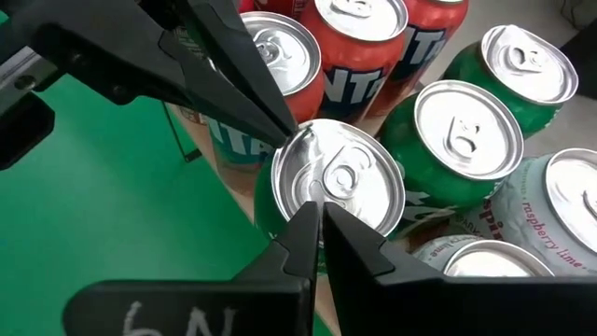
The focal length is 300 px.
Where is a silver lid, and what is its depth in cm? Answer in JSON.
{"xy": [465, 121], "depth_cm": 13.9}
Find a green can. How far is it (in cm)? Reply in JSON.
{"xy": [510, 63], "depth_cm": 15.9}
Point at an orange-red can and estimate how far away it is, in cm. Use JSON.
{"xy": [357, 27], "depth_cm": 15.8}
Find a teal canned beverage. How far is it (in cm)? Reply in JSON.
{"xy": [332, 166], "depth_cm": 11.7}
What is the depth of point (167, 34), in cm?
9.6
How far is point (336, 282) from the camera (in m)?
0.086
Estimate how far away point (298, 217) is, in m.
0.090
